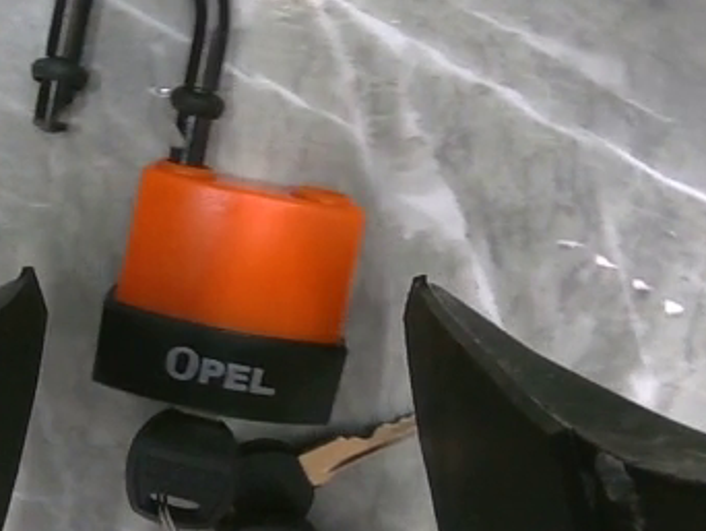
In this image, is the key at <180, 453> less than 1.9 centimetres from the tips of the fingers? No
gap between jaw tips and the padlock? About 0.5 centimetres
